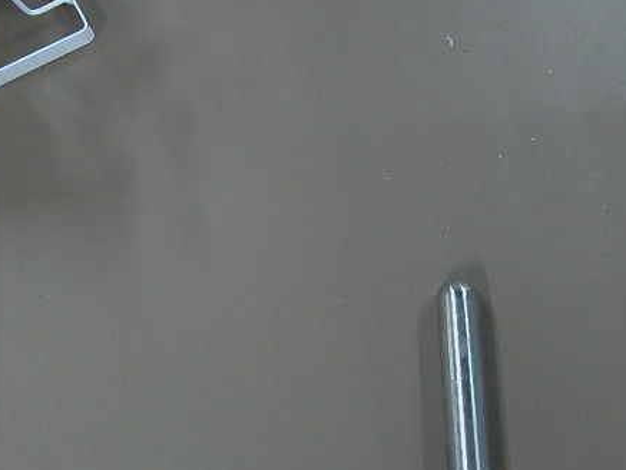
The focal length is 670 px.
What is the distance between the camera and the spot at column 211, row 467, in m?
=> About 0.376 metres.
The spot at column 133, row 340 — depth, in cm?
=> I'd say 39.0 centimetres.
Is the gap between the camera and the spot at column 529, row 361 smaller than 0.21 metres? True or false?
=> False
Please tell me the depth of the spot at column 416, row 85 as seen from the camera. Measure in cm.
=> 42.2 centimetres, roughly.
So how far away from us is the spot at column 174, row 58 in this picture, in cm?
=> Roughly 42.5 centimetres from the viewpoint.
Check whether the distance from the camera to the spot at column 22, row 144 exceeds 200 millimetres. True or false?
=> True
